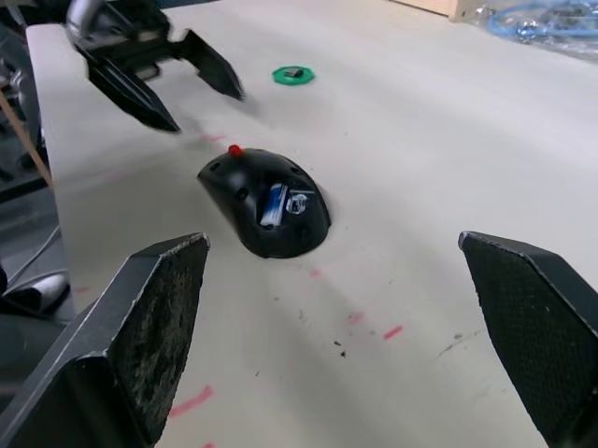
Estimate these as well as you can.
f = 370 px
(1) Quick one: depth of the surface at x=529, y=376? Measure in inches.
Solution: 2.9 inches.
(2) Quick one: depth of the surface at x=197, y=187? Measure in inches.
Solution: 10.9 inches.
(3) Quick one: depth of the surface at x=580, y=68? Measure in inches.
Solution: 16.8 inches.
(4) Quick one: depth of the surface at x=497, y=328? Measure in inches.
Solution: 3.4 inches.
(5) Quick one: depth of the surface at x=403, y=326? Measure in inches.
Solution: 7.3 inches.
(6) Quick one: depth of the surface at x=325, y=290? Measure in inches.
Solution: 8.0 inches.
